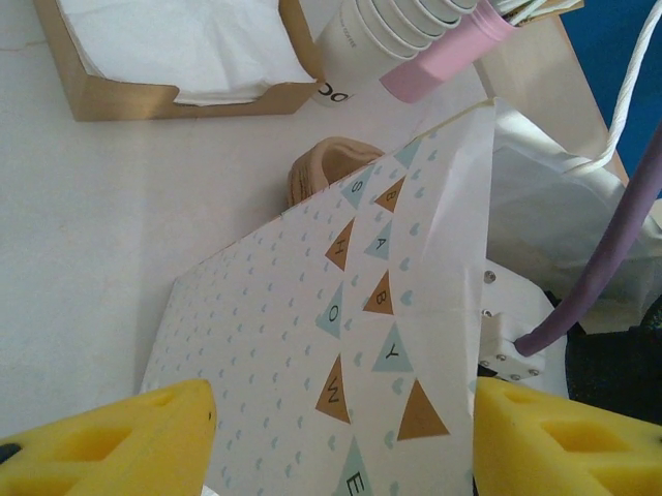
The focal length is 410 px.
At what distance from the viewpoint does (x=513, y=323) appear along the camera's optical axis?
17.0 centimetres

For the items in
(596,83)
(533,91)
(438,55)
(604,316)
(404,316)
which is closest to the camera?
(404,316)

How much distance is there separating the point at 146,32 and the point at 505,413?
34.0 cm

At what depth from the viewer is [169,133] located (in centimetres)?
33.4

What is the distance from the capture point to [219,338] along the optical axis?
188 millimetres

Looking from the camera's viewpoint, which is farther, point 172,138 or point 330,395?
point 172,138

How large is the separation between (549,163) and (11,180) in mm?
308

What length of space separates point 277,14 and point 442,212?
1.217 ft

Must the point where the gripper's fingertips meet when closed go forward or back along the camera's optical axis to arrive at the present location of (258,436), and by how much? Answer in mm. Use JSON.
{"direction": "forward", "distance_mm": 38}

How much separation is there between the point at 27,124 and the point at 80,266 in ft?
0.340

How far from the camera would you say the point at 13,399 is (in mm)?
233

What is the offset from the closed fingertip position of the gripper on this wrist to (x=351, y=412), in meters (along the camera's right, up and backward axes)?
(0.003, -0.007, -0.008)

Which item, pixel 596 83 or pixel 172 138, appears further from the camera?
pixel 596 83

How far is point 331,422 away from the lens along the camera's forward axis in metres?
0.107

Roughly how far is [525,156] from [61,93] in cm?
31.5

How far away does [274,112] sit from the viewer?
0.400 m

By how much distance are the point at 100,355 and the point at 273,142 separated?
239mm

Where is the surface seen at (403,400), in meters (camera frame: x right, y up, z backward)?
(0.016, -0.034, -0.090)

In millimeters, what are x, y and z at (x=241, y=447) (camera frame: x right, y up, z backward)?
(-31, -68, -137)

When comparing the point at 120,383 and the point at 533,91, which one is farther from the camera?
the point at 533,91

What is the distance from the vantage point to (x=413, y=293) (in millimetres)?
99

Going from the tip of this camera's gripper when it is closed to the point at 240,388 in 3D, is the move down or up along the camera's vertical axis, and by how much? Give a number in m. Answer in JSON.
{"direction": "down", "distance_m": 0.019}

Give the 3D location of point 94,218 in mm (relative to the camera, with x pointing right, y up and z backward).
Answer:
(-167, 20, -284)

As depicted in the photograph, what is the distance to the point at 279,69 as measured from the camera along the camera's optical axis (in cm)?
36.9

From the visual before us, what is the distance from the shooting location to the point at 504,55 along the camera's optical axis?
2.422ft

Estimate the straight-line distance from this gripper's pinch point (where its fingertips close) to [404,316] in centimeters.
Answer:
2.5

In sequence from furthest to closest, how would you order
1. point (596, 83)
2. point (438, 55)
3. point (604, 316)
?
point (596, 83), point (438, 55), point (604, 316)
